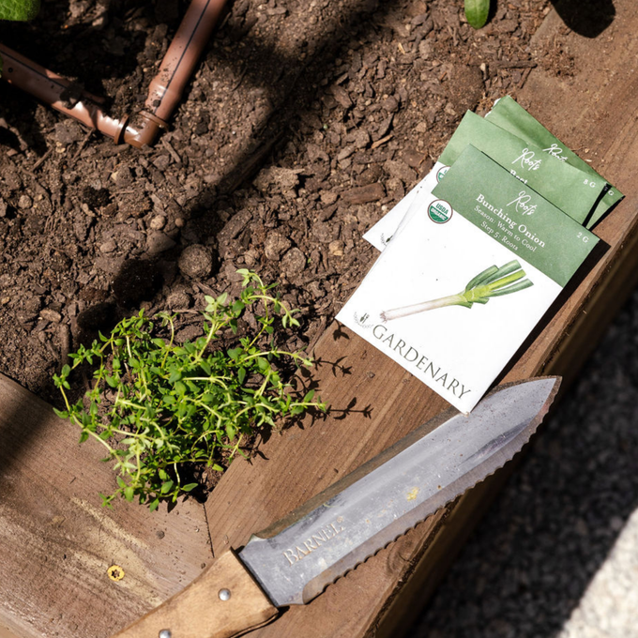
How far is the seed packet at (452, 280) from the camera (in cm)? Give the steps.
Opposite edges: (534, 190), (403, 368)
Real size ≈ 11.6 cm
Size in the image = √((534 - 403)² + (368 - 190)²) = 221 px
Focal length ≈ 1050 px
Distance = focal length × real size / size in the image = 1050 × 11.6 / 221 = 55.1 cm
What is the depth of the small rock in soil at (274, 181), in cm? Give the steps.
Opposite edges: (256, 177), (299, 182)
Real size ≈ 2.4 cm
Size in the image = √((299 - 256)² + (182 - 177)²) = 43 px
Distance = focal length × real size / size in the image = 1050 × 2.4 / 43 = 58.6 cm
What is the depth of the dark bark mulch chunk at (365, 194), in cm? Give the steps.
Opposite edges: (341, 198), (384, 188)
Real size ≈ 2.4 cm
Size in the image = √((384 - 341)² + (198 - 188)²) = 44 px
Distance = focal length × real size / size in the image = 1050 × 2.4 / 44 = 57.3 cm
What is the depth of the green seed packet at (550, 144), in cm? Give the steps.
Opposite edges: (495, 101), (606, 213)
Real size ≈ 8.4 cm
Size in the image = √((606 - 495)² + (213 - 101)²) = 158 px
Distance = focal length × real size / size in the image = 1050 × 8.4 / 158 = 55.8 cm
